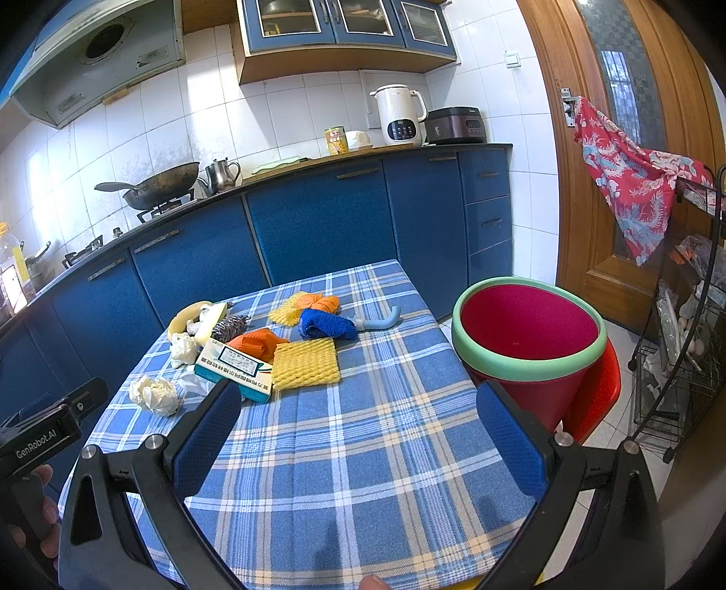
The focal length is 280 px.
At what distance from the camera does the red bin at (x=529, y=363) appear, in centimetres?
27.0 centimetres.
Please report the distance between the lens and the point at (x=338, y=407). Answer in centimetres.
26.8 centimetres.
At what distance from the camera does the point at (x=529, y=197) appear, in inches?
45.3 inches.
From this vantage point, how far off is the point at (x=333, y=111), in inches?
46.3 inches.
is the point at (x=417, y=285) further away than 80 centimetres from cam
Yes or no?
Yes.
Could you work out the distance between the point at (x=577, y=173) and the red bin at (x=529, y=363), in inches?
44.1 inches.
